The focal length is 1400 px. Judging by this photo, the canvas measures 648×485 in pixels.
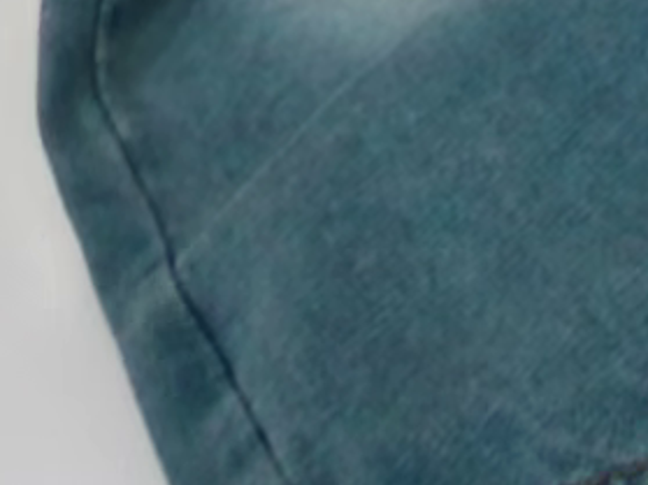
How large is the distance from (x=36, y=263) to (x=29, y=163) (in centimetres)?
3.8

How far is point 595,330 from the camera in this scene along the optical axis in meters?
0.302

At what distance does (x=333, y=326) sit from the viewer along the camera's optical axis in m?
0.336

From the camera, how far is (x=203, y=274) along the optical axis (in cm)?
36.2

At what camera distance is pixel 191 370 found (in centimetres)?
34.9

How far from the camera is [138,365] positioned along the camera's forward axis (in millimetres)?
359

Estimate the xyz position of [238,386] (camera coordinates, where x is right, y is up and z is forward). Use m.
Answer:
(-0.021, -0.035, 0.341)

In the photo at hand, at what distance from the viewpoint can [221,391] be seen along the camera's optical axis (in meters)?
0.341

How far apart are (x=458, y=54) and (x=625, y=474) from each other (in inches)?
4.87

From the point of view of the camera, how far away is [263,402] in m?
0.335

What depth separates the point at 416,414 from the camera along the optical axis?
315 millimetres

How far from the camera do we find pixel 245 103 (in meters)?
0.385

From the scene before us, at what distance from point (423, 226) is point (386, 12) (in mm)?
71

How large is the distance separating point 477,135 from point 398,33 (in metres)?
0.045

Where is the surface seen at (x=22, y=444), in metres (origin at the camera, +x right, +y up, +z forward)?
(-0.078, -0.052, 0.369)

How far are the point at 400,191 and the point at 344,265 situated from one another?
0.023 meters

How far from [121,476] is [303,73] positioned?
0.117 metres

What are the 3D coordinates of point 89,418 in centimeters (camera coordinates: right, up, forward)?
(-6.0, -4.5, 36.1)
